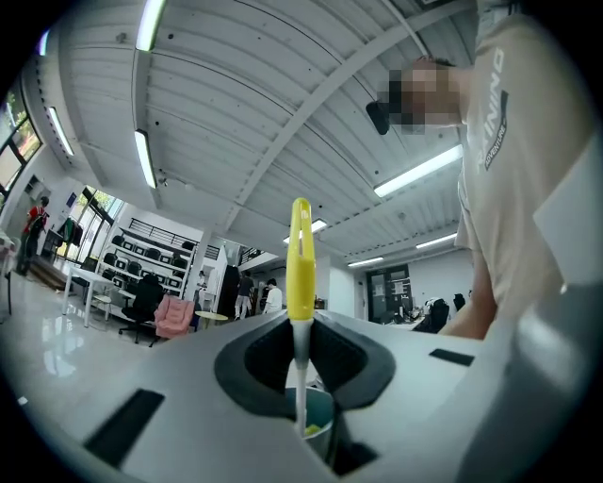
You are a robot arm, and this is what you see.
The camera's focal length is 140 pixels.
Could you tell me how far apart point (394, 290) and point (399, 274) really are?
around 0.61 m
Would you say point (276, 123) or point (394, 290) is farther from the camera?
point (394, 290)
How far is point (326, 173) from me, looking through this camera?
around 1.94 m
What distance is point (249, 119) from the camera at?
around 1.27 m
